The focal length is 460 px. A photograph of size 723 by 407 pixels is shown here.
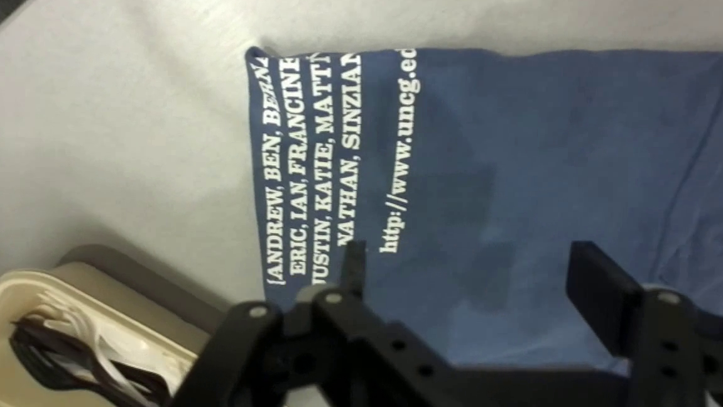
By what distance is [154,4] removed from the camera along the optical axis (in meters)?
0.257

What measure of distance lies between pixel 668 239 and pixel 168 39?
326 millimetres

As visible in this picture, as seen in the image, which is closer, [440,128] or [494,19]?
[494,19]

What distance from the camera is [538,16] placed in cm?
24.7

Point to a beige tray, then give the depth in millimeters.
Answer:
(9, 283), 297 millimeters

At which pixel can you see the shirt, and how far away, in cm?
(540,134), 27.7 cm

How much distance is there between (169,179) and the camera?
31.1 cm

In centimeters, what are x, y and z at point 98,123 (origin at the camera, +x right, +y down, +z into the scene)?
(-16.3, -5.0, 29.4)

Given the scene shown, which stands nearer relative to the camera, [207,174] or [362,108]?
[362,108]

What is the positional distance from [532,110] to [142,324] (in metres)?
0.289

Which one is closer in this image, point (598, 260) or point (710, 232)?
point (598, 260)

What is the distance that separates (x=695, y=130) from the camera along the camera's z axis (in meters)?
0.263

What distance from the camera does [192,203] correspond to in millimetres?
319

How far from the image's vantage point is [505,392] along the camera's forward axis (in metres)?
0.088

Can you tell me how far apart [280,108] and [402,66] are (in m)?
0.078

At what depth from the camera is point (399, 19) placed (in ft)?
0.826

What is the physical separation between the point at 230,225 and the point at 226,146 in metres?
0.061

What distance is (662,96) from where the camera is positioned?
0.262 meters

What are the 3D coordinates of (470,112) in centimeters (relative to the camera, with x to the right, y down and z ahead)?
(6.5, -5.5, 27.3)
